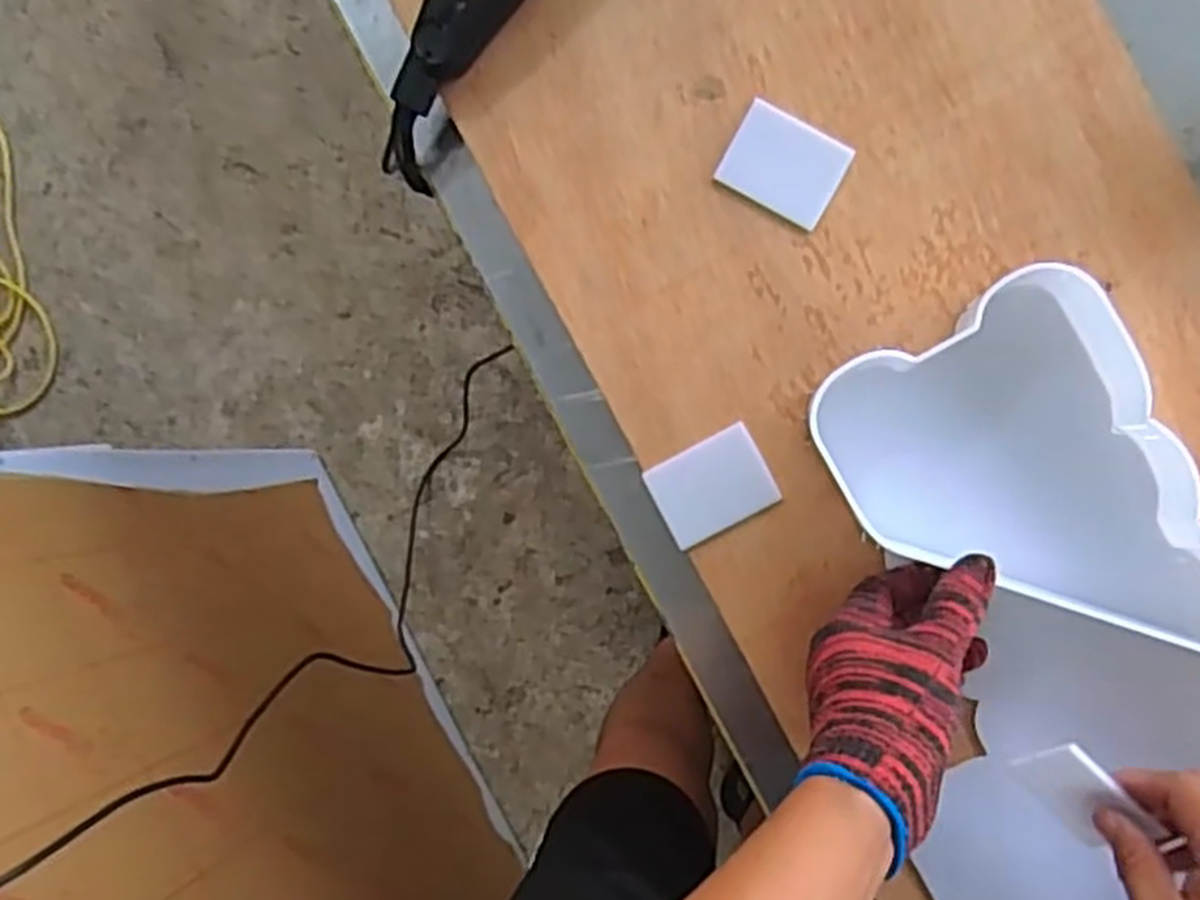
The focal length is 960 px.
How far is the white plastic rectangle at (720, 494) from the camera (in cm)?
53.8
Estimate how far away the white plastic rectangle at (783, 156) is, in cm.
52.7
